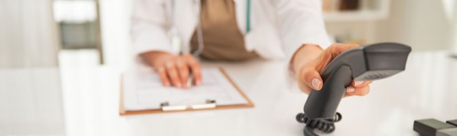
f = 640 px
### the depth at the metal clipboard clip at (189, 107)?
Somewhere near 112.6 cm.

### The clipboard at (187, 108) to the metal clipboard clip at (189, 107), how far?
My estimate is 0.5 cm.

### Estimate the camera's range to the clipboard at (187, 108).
Close to 112.2 cm.

